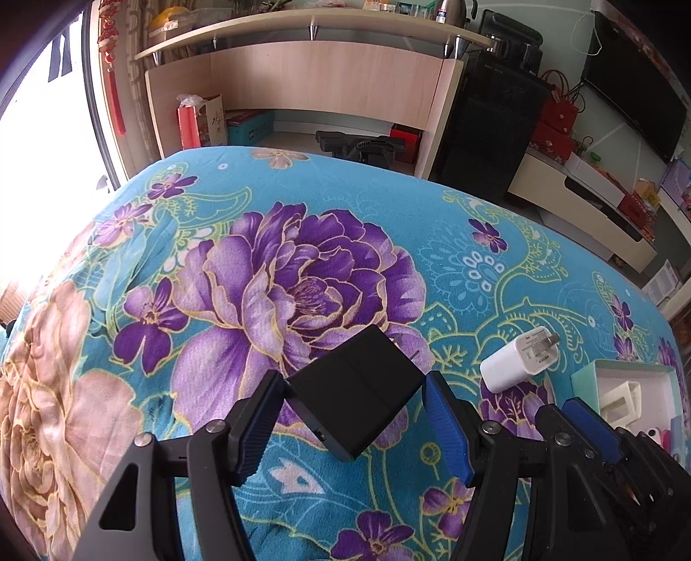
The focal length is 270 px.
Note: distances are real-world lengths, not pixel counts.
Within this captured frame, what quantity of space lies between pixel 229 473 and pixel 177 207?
0.861ft

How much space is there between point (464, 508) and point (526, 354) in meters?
0.099

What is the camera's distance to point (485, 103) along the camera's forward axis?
710 mm

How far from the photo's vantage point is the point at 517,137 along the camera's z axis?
772 millimetres

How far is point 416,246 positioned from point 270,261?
0.397ft

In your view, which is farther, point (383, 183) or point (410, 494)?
point (383, 183)

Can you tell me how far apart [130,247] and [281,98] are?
1300 millimetres

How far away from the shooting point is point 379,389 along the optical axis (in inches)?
4.03

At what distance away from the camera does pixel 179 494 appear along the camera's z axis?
9.3 centimetres

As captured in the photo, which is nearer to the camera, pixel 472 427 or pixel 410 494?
pixel 472 427

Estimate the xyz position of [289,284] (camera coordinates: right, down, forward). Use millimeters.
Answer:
(-43, -14, 184)

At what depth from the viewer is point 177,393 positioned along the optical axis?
12.8 cm

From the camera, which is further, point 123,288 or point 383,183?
point 383,183

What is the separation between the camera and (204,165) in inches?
10.54

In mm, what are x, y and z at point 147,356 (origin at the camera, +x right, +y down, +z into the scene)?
(-135, 34, 135)

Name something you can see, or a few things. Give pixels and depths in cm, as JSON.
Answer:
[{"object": "flat black box", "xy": [356, 393], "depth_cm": 9.9}]

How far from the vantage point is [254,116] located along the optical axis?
1076mm

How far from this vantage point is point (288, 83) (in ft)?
3.081
